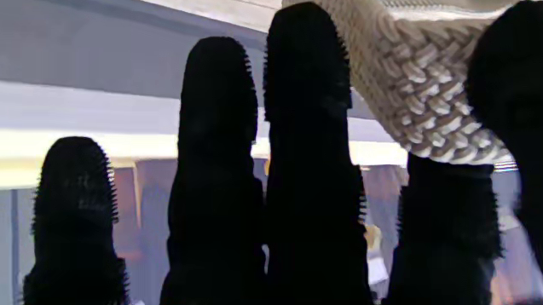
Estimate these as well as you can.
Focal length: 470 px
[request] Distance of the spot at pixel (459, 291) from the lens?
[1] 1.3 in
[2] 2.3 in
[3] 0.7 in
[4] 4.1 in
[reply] [4]
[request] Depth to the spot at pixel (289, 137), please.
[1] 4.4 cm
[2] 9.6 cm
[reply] [2]
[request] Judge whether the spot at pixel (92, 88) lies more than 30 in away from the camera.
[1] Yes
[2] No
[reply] [2]
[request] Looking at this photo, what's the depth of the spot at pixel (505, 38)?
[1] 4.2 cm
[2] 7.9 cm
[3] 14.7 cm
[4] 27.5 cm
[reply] [2]
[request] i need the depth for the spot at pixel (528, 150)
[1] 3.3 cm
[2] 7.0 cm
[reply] [2]
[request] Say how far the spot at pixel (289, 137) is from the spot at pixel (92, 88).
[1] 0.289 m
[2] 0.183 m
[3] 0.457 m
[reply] [1]
